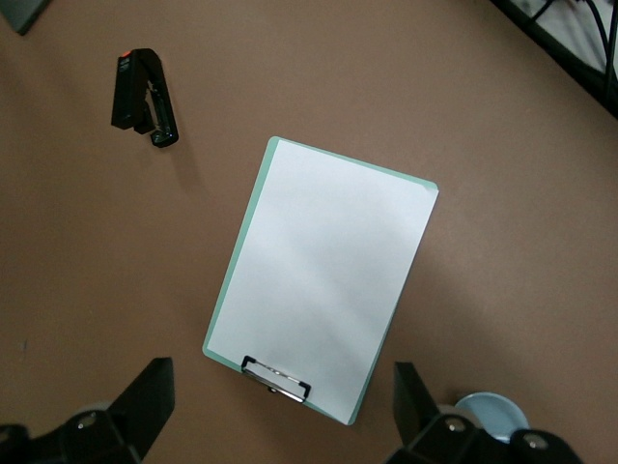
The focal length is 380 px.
The actual distance between the surface at column 18, row 182 and the surface at column 243, row 234 is close to 16.7 inches.
The actual distance between the surface at column 257, row 228 and the surface at column 281, row 112 is close to 6.1 inches.
The actual distance between the surface at column 64, row 69 and the surface at column 60, row 367 is close to 18.7 inches.
From the lens, the surface at column 281, row 112 is about 19.2 inches away.
The surface at column 64, row 69 is at a depth of 23.4 inches.
The surface at column 60, row 367 sits 22.9 inches from the camera.
Comparing how far the surface at column 18, row 182 and the surface at column 257, row 228 are from the camera, the farther is the surface at column 18, row 182.
